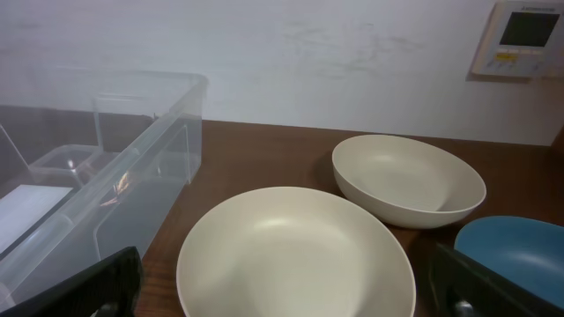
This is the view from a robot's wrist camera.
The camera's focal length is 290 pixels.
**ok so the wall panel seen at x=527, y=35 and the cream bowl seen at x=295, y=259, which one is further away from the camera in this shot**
The wall panel

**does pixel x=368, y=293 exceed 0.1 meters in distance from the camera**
Yes

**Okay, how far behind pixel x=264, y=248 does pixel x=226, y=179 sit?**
0.125 meters

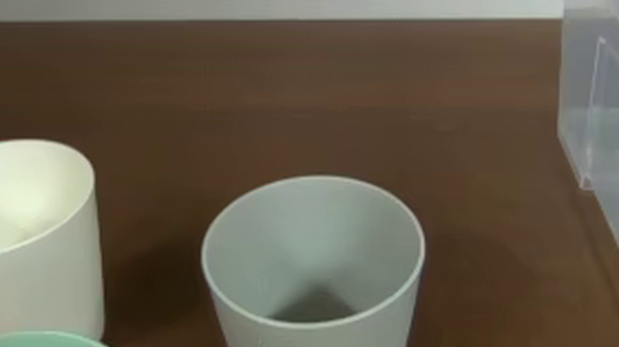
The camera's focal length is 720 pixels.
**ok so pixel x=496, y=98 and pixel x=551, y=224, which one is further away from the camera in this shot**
Pixel x=496, y=98

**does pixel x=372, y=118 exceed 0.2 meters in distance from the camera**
Yes

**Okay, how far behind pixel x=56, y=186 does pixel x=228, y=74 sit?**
0.230 meters

